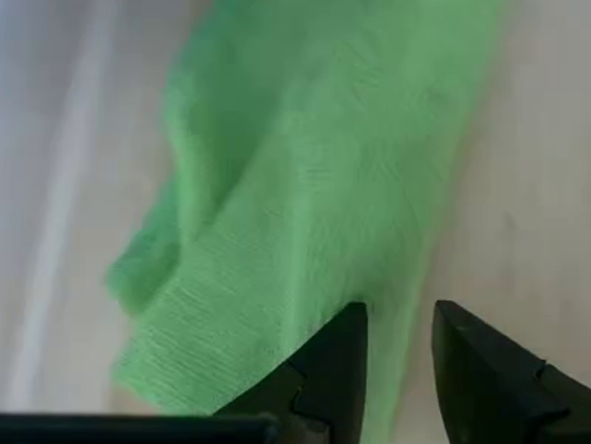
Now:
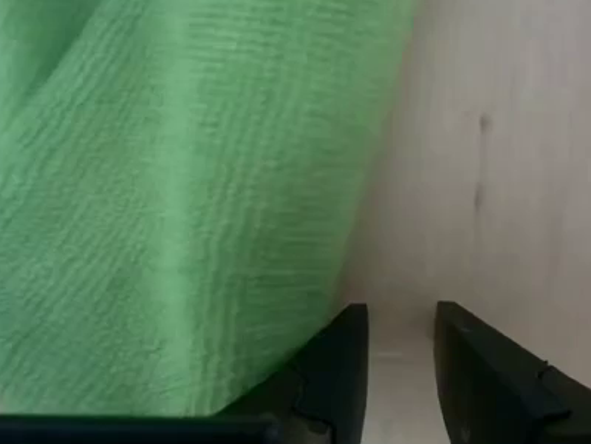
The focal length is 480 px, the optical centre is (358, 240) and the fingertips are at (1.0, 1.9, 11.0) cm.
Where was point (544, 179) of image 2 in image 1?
[555, 258]
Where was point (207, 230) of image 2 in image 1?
[313, 304]
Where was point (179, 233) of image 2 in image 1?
[296, 307]
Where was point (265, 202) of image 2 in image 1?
[353, 284]
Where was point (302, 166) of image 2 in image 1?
[378, 258]
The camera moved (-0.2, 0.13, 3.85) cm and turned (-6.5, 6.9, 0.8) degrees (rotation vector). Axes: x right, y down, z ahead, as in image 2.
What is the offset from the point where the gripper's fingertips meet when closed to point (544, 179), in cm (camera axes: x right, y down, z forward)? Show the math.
Same point in image 1: (555, 258)
Lens distortion: small
Without the rotation = (555, 258) rotated by (6.5, -6.9, -0.8) degrees = (491, 202)
Disparity in x = 491 − 544 = -53 px
Pixels from centre = 491 − 358 = 133 px
Depth = (focal length × move right − pixels from centre × move ahead) ÷ disparity = (480 × (-0.2) − 133 × 3.85) ÷ (-53) = (-96 − 512.05) ÷ (-53) = -608.05 ÷ (-53) = 11.5 cm
Right of the camera = (x − centre x) × depth ÷ focal length = (544 − 358) × 11.5 ÷ 480 = 4.5 cm
Down from the camera = (y − centre y) × depth ÷ focal length = (179 − 240) × 11.5 ÷ 480 = -1.5 cm
Offset = (right, down, depth) − fingertips = (4.5, -1.5, 11.5) − (1.0, 1.9, 11.0) = (3.5, -3.4, 0.5) cm
Is that point where the fingertips would close? no
